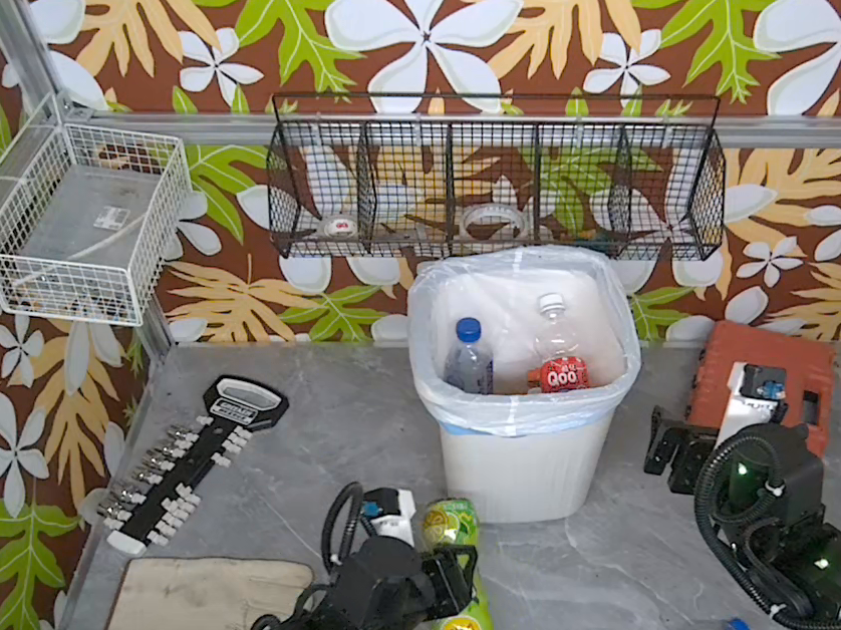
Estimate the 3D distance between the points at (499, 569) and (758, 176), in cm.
64.6
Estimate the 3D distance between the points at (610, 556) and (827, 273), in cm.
57.4
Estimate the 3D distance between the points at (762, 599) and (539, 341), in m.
0.461
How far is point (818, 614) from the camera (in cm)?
57.0
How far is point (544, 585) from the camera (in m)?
0.964
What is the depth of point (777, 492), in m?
0.563
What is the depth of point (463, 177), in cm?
98.4
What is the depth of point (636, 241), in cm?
110.2
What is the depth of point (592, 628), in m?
0.923
